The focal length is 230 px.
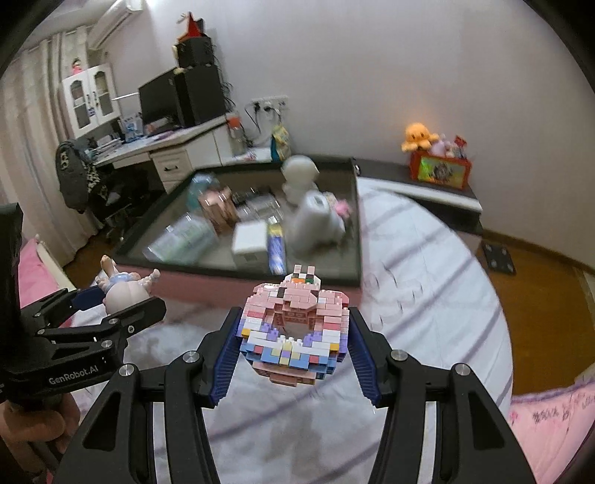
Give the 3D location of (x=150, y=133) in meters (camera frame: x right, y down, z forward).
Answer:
(-1.125, -0.960, 1.372)

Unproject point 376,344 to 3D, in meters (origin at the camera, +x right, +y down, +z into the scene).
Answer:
(0.033, 0.035, 0.082)

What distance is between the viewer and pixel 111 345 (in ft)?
0.262

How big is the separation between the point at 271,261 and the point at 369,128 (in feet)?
4.009

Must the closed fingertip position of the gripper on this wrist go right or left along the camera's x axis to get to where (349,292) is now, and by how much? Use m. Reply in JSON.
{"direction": "right", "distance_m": 0.042}

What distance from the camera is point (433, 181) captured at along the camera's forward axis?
3.194ft

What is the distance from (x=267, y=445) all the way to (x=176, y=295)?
0.175m

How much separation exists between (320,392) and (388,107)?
1325mm

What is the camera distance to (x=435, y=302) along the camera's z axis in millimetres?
192

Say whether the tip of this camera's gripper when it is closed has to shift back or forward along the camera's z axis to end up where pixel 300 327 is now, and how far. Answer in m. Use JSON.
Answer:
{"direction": "back", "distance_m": 0.020}

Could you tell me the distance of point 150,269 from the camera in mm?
204

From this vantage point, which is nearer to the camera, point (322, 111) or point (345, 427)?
point (345, 427)

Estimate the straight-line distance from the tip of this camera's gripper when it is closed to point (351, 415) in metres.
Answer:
0.091

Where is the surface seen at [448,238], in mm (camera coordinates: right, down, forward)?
(206, -22, 253)

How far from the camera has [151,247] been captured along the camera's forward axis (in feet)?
0.815

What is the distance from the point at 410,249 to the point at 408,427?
0.779ft

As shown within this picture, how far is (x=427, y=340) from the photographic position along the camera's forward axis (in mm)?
166

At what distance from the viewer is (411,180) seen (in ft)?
3.323

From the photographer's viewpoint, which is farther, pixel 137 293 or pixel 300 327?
pixel 137 293

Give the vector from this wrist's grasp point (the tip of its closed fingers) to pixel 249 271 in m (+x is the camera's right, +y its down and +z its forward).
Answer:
(-0.035, -0.024, 0.047)

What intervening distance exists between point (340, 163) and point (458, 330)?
275 mm

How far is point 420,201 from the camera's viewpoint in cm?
93.5

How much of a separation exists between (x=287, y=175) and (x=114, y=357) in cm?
29.3

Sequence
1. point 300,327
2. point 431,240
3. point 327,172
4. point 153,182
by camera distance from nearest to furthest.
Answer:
point 300,327, point 431,240, point 327,172, point 153,182

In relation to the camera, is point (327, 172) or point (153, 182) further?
point (153, 182)

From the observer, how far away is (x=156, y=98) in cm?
115.8

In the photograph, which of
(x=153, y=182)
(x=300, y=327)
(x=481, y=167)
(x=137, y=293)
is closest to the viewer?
(x=300, y=327)
